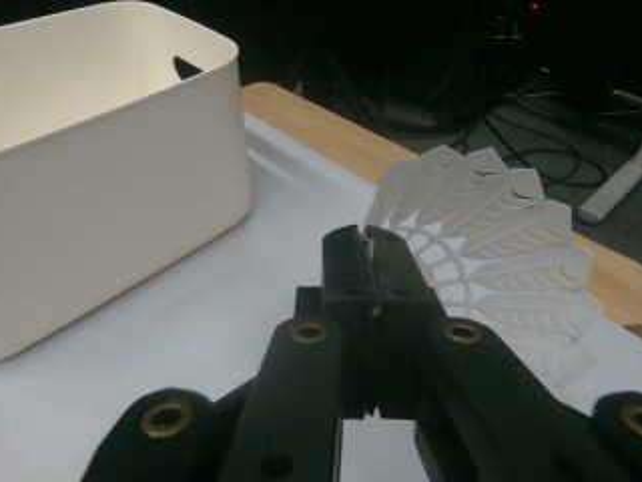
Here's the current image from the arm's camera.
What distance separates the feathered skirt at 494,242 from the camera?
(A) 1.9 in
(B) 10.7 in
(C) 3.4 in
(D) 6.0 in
(D) 6.0 in
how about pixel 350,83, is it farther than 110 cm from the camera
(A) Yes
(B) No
(A) Yes
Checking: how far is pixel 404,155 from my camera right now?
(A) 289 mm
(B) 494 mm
(B) 494 mm
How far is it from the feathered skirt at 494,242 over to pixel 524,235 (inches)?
0.4 in
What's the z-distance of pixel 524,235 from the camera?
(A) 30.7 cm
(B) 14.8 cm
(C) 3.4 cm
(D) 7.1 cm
(B) 14.8 cm
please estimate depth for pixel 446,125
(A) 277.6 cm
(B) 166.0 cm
(B) 166.0 cm
